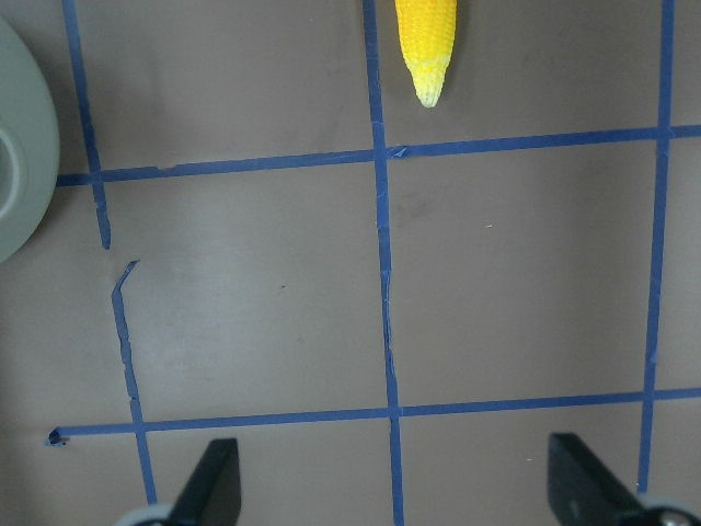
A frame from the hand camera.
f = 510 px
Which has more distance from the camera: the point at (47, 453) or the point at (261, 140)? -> the point at (47, 453)
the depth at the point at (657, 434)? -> 49 centimetres
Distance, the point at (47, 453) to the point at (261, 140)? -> 37 centimetres
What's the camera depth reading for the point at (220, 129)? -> 43 centimetres
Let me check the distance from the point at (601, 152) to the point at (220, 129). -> 32 centimetres
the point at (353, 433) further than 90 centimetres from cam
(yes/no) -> no
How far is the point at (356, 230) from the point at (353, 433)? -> 20 centimetres
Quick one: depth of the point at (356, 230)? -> 45 centimetres
